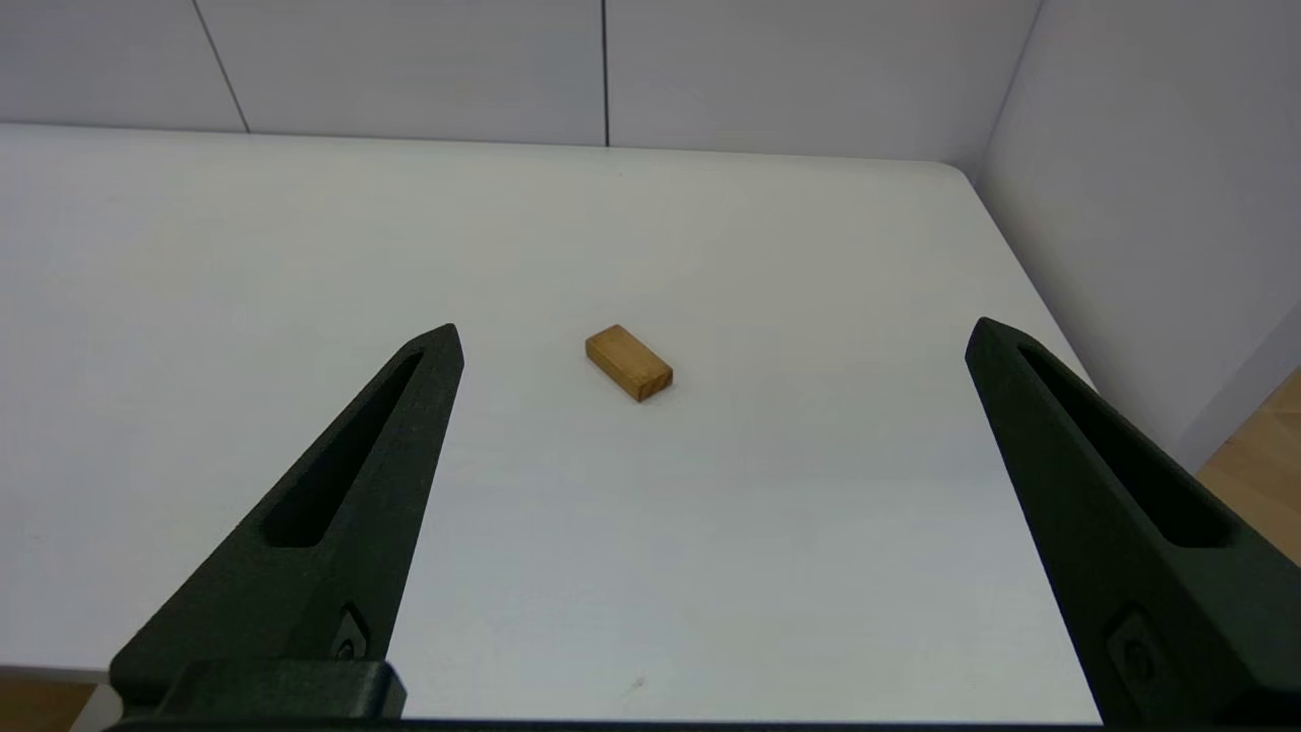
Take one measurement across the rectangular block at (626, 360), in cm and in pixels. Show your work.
Actual span ≈ 5.9 cm
Opposite edges: (596, 334), (661, 391)
Span in pixels = √((661 - 596)² + (391 - 334)²) = 86 px
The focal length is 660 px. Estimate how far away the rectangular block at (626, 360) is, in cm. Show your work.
Distance from the camera = focal length × actual span / span in pixels = 660 × 5.9 / 86 = 45.3 cm
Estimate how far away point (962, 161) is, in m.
0.711
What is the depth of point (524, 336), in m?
0.475
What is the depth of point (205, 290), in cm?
51.4
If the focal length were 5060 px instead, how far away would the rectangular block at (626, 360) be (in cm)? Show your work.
Distance from the camera = focal length × actual span / span in pixels = 5060 × 5.9 / 86 = 347.1 cm
